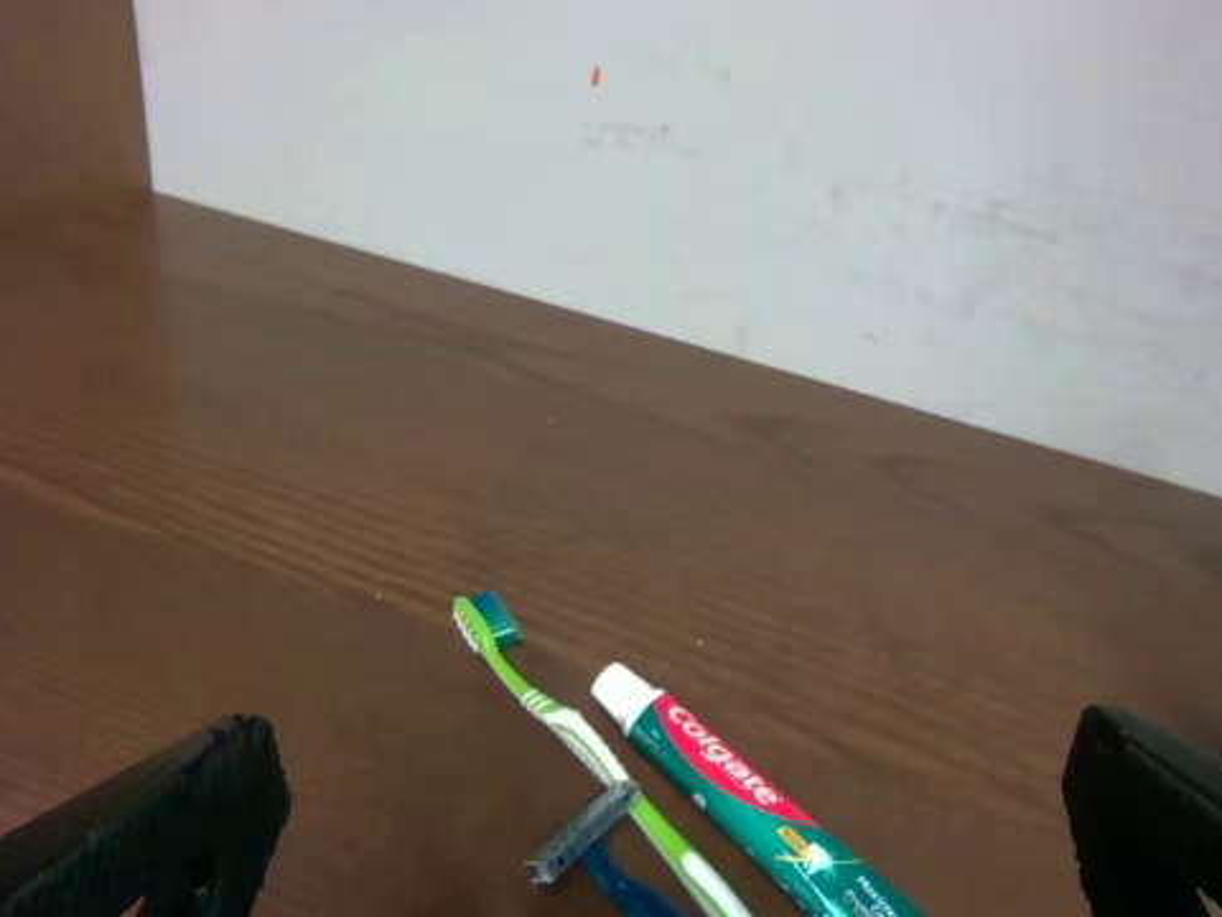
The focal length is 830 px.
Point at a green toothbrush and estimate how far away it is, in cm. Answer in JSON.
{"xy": [482, 615], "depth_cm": 33.0}
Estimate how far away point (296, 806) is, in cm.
25.9
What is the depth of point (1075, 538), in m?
0.50
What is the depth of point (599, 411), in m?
0.51
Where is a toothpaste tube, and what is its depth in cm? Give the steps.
Position in the image: (681, 742)
Endpoints: (728, 833), (770, 784)
Size in the image = √((770 − 728)² + (833 − 784)²) = 65 px
Real size ≈ 2.1 cm
Distance = focal length × real size ÷ size in the image = 830 × 2.1 ÷ 65 = 26.8 cm
